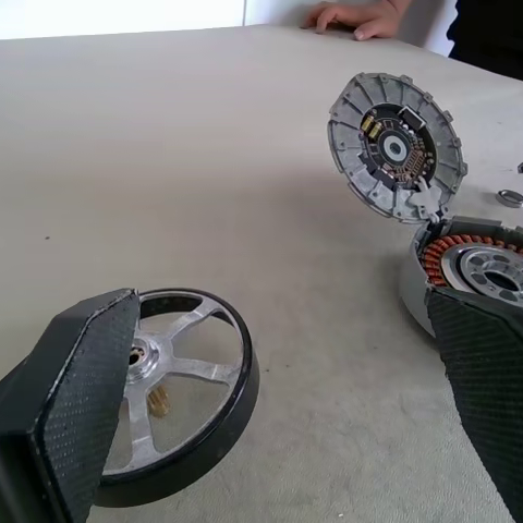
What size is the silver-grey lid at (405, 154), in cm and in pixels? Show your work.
Physical span ≈ 7.8 cm
Edges: (337, 100), (454, 193)
Apparent span = sqrt((454 - 337)^2 + (193 - 100)^2) = 149 px
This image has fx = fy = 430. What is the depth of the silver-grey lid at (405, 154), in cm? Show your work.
Depth = focal length * physical span / apparent span = 430 * 7.8 / 149 = 22.5 cm
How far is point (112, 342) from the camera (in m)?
0.084
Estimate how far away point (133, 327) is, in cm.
10.3
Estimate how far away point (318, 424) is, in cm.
15.5
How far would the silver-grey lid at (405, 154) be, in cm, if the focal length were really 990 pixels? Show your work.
Depth = focal length * physical span / apparent span = 990 * 7.8 / 149 = 51.8 cm
